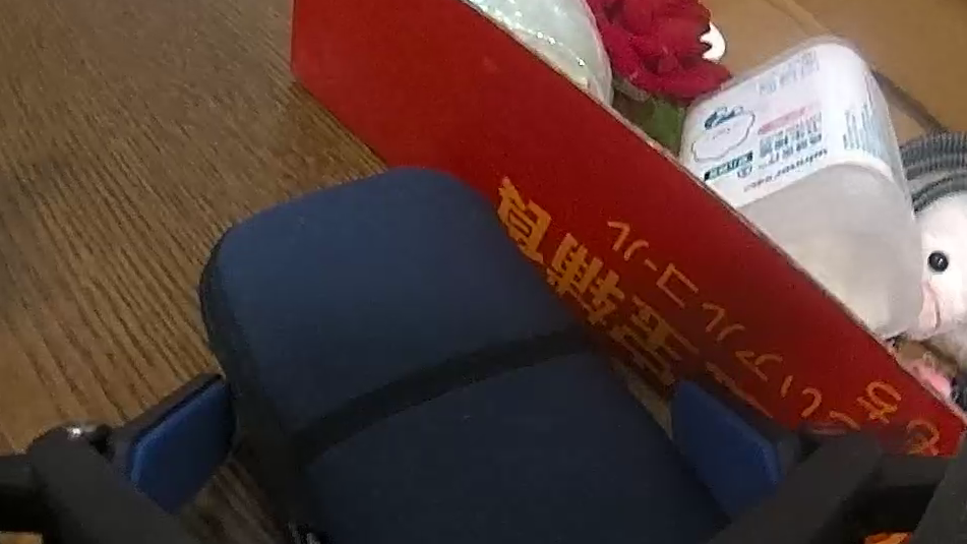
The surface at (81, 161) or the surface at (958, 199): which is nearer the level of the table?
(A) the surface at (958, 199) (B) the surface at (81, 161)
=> (B) the surface at (81, 161)
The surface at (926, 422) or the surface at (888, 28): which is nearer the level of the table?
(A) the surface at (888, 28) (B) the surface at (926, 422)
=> (A) the surface at (888, 28)
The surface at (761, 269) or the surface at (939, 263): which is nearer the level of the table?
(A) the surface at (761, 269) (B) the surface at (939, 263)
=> (B) the surface at (939, 263)
